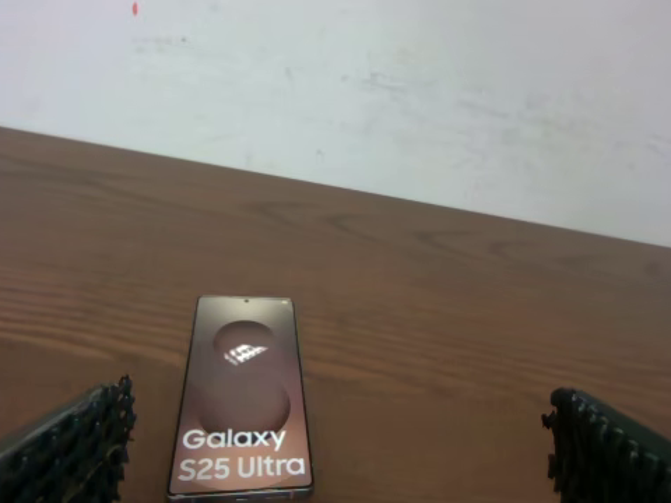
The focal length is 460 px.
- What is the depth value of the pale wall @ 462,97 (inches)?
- 23 inches
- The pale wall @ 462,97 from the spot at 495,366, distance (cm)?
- 36 centimetres
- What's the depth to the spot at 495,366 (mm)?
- 373 millimetres
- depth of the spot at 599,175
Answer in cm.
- 64 centimetres
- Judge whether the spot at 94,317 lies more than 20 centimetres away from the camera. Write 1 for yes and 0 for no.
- 1
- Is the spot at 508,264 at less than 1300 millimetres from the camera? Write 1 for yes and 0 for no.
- 1
